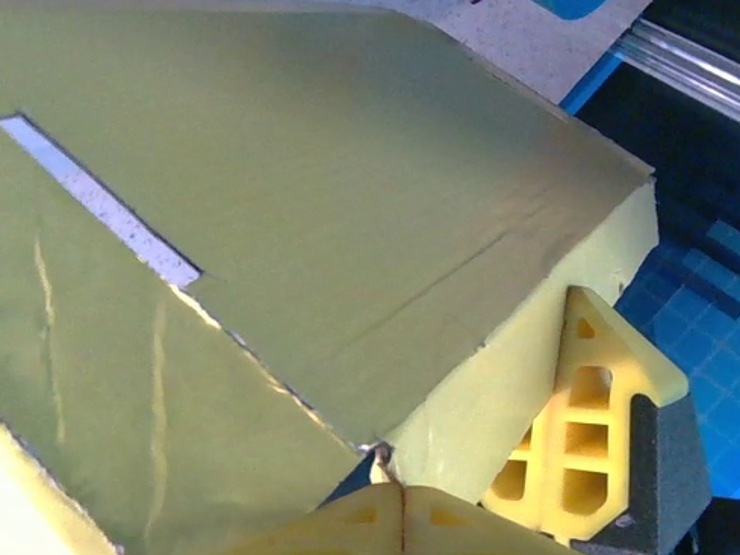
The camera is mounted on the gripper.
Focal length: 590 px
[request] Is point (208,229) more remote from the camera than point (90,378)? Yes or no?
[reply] yes
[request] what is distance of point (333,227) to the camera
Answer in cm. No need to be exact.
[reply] about 13 centimetres
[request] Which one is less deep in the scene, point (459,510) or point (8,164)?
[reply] point (459,510)
